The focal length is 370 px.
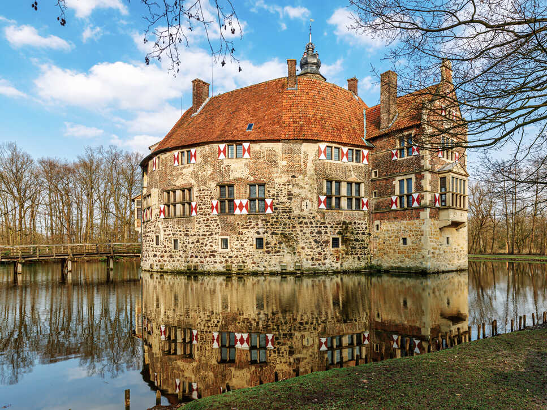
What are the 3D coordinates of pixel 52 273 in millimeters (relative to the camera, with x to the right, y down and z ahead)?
(-14462, 4511, 24724)

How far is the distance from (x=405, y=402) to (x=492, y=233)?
4643cm

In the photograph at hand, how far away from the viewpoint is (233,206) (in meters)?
21.1

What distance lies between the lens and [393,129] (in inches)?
833

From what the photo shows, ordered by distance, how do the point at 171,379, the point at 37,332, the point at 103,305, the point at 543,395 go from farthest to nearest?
1. the point at 103,305
2. the point at 37,332
3. the point at 171,379
4. the point at 543,395

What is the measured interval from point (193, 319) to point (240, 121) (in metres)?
15.1

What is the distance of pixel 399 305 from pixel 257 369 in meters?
6.17

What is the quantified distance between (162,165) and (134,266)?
12.9 m

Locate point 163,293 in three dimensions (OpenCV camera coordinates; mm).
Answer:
(-4116, 3317, 13991)

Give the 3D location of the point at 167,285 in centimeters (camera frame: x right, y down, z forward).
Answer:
(-465, 354, 1639)

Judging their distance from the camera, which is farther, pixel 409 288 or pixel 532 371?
pixel 409 288

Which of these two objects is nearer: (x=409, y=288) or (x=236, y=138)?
(x=409, y=288)

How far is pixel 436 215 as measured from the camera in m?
20.0

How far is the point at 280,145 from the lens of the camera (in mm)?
20855

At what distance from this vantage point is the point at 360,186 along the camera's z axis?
2209cm

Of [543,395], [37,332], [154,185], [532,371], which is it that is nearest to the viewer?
[543,395]

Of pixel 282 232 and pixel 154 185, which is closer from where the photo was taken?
pixel 282 232

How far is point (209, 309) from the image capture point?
10.7 meters

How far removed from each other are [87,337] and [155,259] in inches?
616

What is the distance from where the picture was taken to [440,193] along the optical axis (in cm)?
2008

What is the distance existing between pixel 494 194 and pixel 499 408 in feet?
14.6

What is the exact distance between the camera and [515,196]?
704 centimetres

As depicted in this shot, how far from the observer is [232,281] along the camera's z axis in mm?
17493
